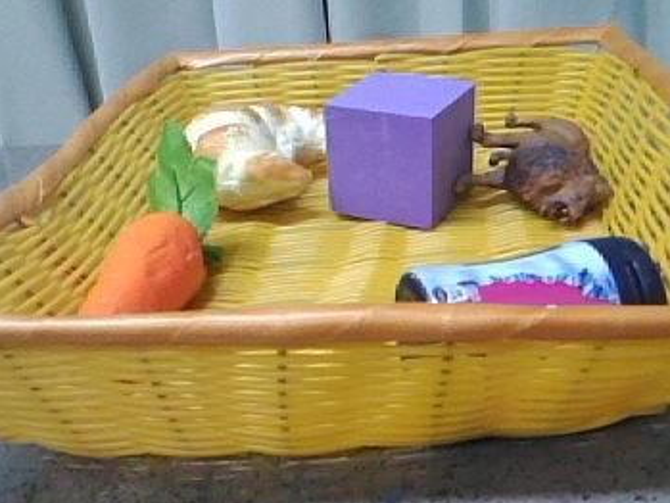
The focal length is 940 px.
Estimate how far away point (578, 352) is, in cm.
25.6
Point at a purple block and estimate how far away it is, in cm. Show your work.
Location: (400, 148)
Opposite edges: (399, 73), (399, 223)
Span in the image = 223 − 73 = 150 px
Real span ≈ 8.1 cm
Distance from the camera = focal length × real span ÷ span in the image = 940 × 8.1 ÷ 150 = 50.8 cm
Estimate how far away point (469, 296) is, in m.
0.28
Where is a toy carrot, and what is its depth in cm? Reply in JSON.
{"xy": [154, 269], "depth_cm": 38.0}
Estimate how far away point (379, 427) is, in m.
0.28
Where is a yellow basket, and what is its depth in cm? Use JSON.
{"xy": [294, 356], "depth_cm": 25.4}
